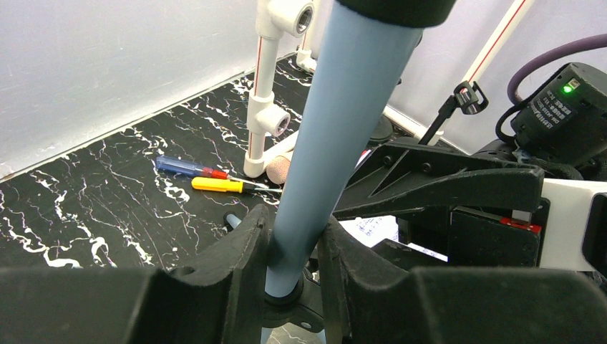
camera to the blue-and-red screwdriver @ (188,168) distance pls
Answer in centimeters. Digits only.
51.2
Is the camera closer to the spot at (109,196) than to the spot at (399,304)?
nope
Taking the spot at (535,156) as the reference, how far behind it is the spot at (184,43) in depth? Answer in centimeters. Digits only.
37.6
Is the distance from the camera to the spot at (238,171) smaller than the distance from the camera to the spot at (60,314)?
nope
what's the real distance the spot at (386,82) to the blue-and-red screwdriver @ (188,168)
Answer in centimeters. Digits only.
48.5
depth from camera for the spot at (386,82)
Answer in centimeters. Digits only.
7.1
